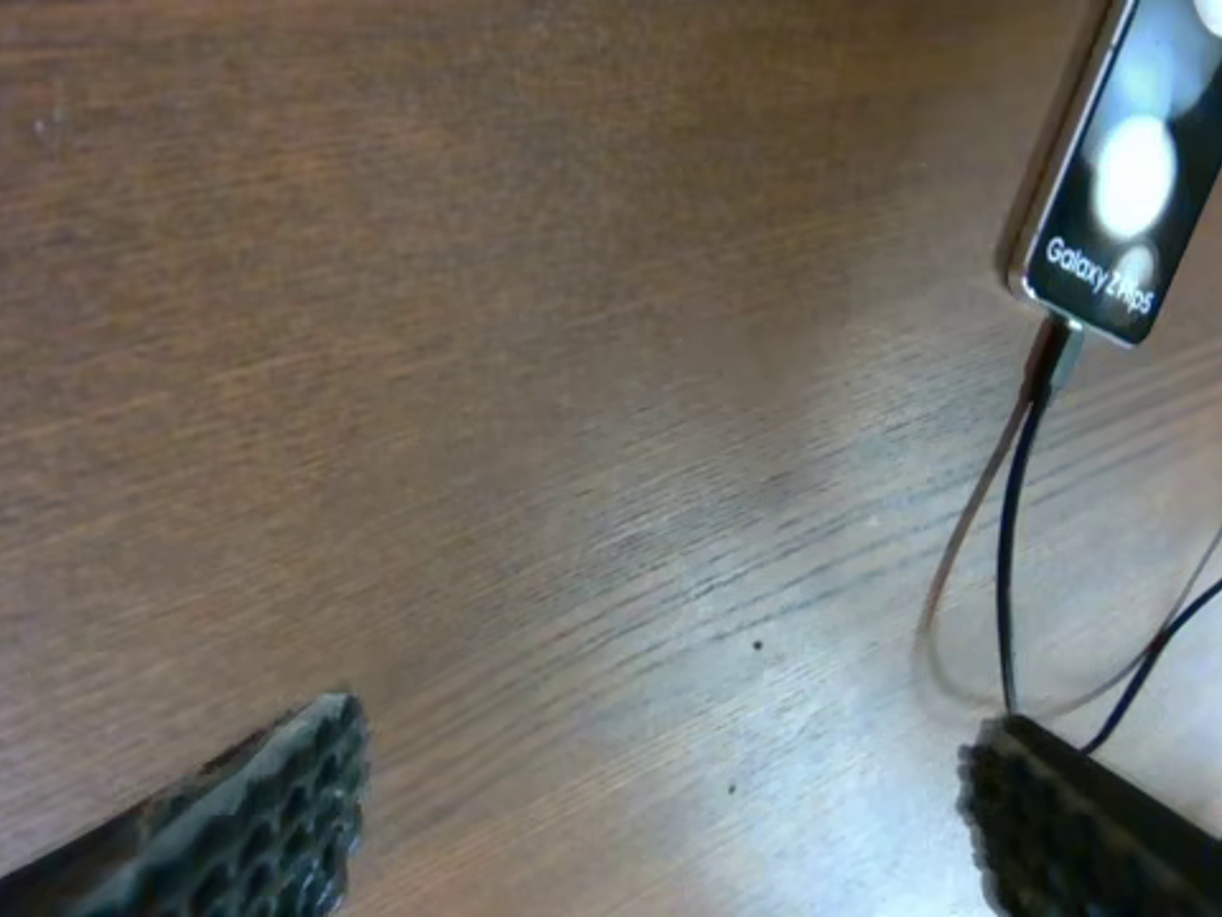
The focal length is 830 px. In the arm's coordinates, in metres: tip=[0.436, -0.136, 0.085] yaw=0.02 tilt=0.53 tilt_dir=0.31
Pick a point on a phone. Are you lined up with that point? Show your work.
Phone: at (1182, 49)
Spot straight below the gripper: (455, 495)
Offset right in the picture: about 0.212 m
Offset up in the picture: about 0.104 m
Picture right, in the arm's axes = (cos(yaw), sin(yaw)) = (cos(0.02), sin(0.02)) = (1.000, 0.020)
Picture up, in the arm's axes = (-sin(yaw), cos(yaw)) = (-0.020, 1.000)
Move = offset right * picture right + offset up * picture up = 0.212 * (1.000, 0.020) + 0.104 * (-0.020, 1.000) = (0.210, 0.108) m
Target = tip + move = (0.436, -0.136) + (0.210, 0.108) = (0.646, -0.028) m
Distance to move = sqrt(0.210^2 + 0.108^2) = 0.236 m
Lined up (within 0.02 m)? 0.236 >= 0.02, so no
